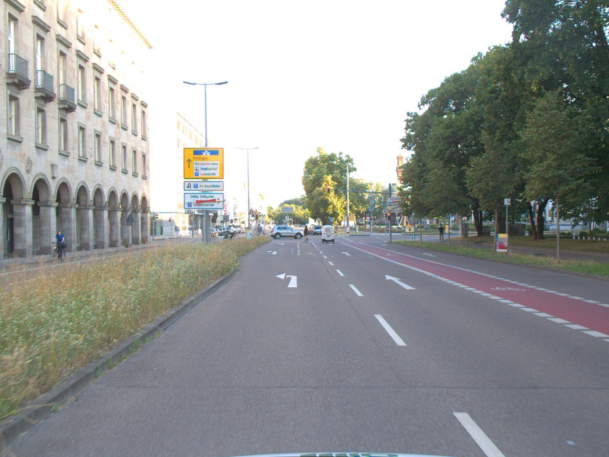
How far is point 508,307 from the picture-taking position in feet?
39.0

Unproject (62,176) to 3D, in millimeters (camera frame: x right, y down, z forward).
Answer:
(-16265, -3319, 41674)

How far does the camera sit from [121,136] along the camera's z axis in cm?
5562

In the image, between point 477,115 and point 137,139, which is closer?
point 477,115

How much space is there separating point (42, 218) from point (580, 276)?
32698mm

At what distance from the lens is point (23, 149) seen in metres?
35.7

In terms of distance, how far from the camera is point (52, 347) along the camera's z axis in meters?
6.03

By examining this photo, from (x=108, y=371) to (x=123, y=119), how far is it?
2127 inches

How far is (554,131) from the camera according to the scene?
25.6 meters

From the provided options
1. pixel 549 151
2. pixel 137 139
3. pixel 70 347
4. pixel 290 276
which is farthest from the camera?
pixel 137 139

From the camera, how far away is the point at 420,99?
56.3 metres

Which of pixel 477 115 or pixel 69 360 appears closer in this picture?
pixel 69 360

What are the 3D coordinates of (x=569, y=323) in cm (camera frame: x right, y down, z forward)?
(430, 148, 989)

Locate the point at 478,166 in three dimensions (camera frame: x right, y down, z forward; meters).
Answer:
(10.01, -3.40, 35.15)

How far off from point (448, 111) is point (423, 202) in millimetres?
7774

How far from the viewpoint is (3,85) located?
33.5 meters

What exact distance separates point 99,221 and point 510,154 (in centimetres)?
3246

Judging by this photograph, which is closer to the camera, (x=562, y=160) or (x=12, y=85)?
(x=562, y=160)

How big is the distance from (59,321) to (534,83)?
26421 mm

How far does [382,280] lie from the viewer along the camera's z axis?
17.6 metres

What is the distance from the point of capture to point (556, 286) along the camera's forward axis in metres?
16.4

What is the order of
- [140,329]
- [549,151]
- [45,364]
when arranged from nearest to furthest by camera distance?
1. [45,364]
2. [140,329]
3. [549,151]

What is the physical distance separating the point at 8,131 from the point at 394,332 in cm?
3114
